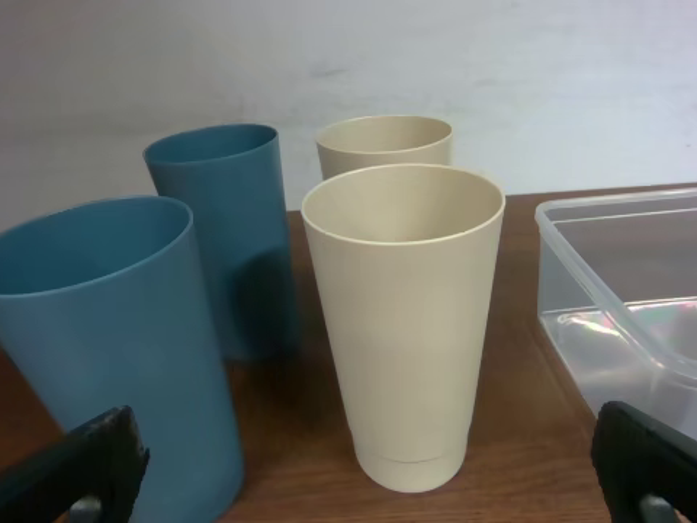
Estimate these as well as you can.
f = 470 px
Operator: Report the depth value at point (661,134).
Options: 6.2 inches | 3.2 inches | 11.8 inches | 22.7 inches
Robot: 22.7 inches
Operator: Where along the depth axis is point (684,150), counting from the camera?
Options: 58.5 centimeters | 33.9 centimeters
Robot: 58.5 centimeters
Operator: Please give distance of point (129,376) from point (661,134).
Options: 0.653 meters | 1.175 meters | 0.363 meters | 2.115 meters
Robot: 0.653 meters
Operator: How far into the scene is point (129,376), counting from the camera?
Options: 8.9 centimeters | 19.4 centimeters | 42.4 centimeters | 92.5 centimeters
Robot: 19.4 centimeters
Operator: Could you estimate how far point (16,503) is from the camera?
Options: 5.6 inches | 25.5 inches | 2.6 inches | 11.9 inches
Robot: 2.6 inches
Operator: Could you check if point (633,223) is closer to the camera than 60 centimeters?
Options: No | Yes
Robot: Yes
